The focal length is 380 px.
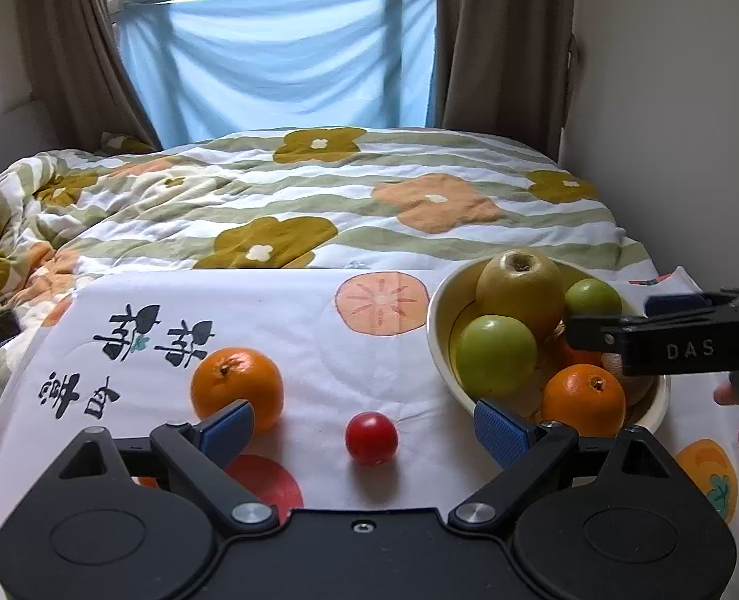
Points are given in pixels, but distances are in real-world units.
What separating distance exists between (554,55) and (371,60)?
720mm

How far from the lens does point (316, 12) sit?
3.778 ft

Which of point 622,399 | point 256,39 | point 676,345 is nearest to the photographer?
point 676,345

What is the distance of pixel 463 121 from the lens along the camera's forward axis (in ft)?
4.36

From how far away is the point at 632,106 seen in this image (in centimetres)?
81.9

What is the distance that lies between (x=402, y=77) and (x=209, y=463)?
5.284 ft

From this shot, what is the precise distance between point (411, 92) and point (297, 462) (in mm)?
1547

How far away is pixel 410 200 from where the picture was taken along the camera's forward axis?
0.84 meters

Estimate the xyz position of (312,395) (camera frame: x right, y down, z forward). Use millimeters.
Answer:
(-40, 67, 258)

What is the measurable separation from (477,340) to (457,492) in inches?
3.73

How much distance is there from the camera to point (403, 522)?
60mm

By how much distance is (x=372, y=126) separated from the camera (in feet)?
4.89

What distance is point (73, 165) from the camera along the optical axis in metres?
1.03

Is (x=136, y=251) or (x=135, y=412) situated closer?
(x=135, y=412)

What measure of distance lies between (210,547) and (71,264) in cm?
98.7

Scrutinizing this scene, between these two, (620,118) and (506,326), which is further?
(620,118)

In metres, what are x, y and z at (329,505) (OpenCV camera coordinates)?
(-0.023, 0.120, 0.198)

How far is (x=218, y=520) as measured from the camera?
59 mm

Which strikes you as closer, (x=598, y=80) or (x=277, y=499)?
(x=277, y=499)

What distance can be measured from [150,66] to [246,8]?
48.3 cm

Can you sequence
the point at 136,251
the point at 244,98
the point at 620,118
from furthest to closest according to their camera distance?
the point at 244,98 > the point at 620,118 > the point at 136,251

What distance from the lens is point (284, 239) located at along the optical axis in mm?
728

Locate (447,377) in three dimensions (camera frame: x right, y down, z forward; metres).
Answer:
(0.048, 0.047, 0.227)
